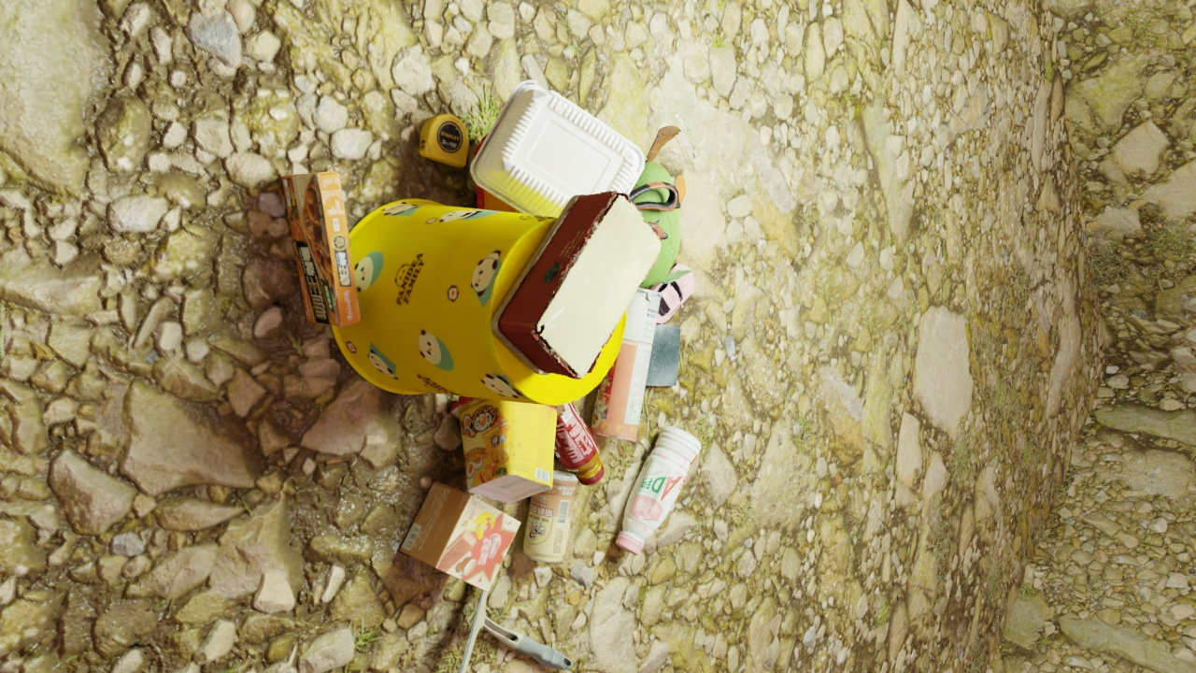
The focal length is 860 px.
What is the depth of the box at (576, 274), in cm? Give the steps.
Opposite edges: (630, 202), (529, 367)
Real size ≈ 17.8 cm
Size in pixels = √((630 − 529)² + (367 − 202)²) = 193 px
Distance = focal length × real size / size in pixels = 860 × 17.8 / 193 = 79.3 cm
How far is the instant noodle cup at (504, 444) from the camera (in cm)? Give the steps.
Opposite edges: (504, 400), (504, 503)
Real size ≈ 12.3 cm
Size in pixels = 503 − 400 = 103 px
Distance = focal length × real size / size in pixels = 860 × 12.3 / 103 = 102.7 cm
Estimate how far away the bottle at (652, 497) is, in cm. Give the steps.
Opposite edges: (684, 430), (628, 551)
Real size ≈ 20.3 cm
Size in pixels = √((684 − 628)² + (551 − 430)²) = 133 px
Distance = focal length × real size / size in pixels = 860 × 20.3 / 133 = 131.3 cm
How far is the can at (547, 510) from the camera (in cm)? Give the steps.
Opposite edges: (558, 470), (542, 561)
Real size ≈ 12.5 cm
Size in pixels = √((558 − 542)² + (561 − 470)²) = 92 px
Distance = focal length × real size / size in pixels = 860 × 12.5 / 92 = 116.8 cm
